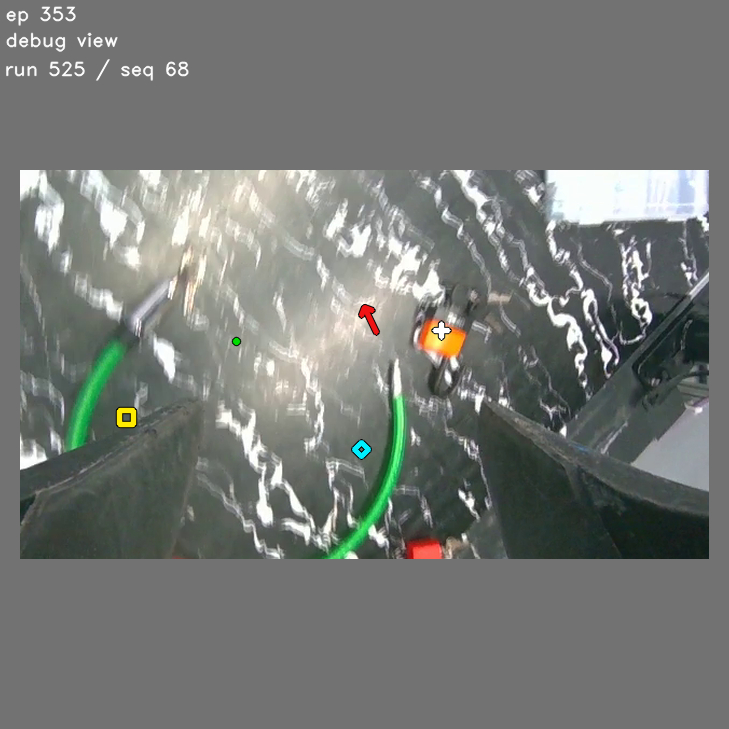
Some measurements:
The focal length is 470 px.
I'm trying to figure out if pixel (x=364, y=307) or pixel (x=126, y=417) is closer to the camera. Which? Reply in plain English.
It looks like pixel (x=126, y=417) is nearer.
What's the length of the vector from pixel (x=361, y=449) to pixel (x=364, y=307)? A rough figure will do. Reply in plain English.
About 5 inches.
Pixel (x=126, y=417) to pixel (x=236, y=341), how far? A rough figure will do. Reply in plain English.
Around 4 inches.
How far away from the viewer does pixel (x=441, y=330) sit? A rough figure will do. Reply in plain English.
18 inches.
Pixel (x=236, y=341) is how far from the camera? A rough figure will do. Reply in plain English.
Depth: 15 inches.
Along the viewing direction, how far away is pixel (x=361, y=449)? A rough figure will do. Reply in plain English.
The camera is 18 inches from pixel (x=361, y=449).
